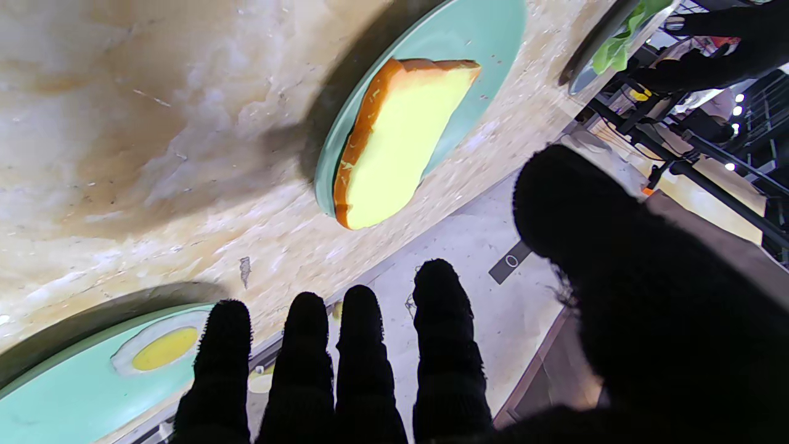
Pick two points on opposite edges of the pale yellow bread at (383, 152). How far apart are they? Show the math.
True size ≈ 12.3 cm
Edge pixels: (344, 226), (433, 62)
Size in the image = √((433 - 344)² + (226 - 62)²) = 187 px
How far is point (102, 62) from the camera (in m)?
0.098
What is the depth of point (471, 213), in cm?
78.3
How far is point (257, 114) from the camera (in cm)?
15.4
